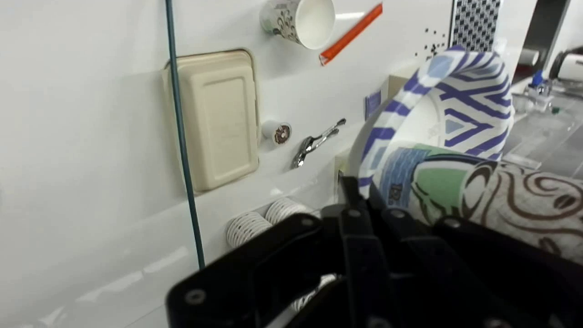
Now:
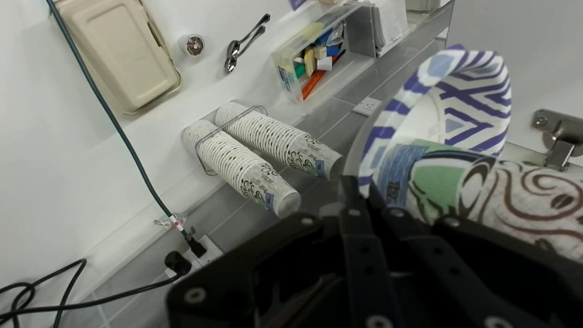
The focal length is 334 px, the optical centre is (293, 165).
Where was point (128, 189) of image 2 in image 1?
[148, 282]
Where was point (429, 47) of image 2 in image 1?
hidden
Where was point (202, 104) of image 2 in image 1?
[259, 195]
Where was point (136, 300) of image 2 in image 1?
out of view
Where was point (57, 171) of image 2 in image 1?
[78, 247]
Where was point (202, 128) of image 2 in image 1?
[258, 223]
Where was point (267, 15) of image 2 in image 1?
[343, 119]
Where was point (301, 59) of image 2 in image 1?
hidden
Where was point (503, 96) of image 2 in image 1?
moved
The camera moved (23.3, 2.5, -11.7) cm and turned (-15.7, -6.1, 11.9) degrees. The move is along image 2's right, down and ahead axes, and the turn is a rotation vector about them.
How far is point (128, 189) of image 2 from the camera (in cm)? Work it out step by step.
Same point in image 1: (148, 282)
Lens distortion: small
Corrected for the turn = (148, 282) rotated by (15.7, 6.1, -11.9) degrees = (211, 205)
Shift in x = 211 - 128 = 83 px
Pixels from centre = 211 - 293 = -82 px
Depth = (focal length * move right - pixels from centre * move ahead) / shift = (334 * 23.3 - (-82) * (-11.7)) / 83 = (7782.2 - 959.4) / 83 = 6822.8 / 83 = 82.2 cm
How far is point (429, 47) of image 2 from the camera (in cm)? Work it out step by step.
Same point in image 1: hidden, so can't triangulate
Depth ≈ 109.3 cm
